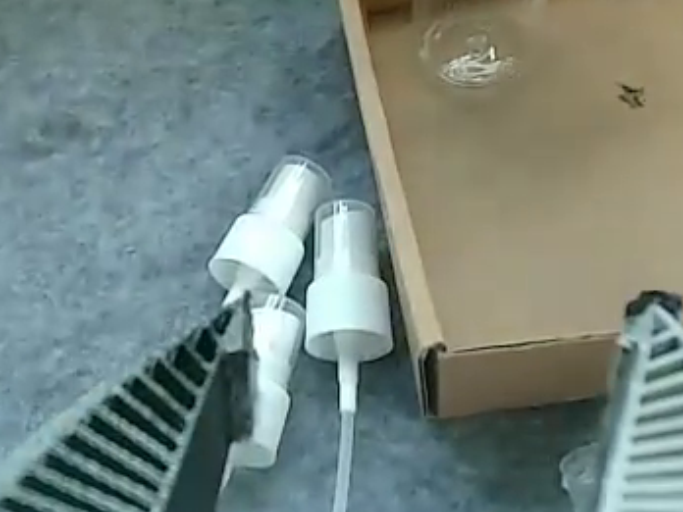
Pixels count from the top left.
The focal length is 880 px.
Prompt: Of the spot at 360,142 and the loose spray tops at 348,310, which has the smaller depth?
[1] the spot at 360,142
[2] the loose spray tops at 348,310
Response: [2]

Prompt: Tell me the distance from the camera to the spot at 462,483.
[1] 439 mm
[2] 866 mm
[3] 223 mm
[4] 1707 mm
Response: [3]

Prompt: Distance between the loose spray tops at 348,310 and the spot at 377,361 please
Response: 20 mm

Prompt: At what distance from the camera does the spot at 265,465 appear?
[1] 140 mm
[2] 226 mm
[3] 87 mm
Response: [2]

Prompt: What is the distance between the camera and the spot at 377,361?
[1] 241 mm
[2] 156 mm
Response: [1]

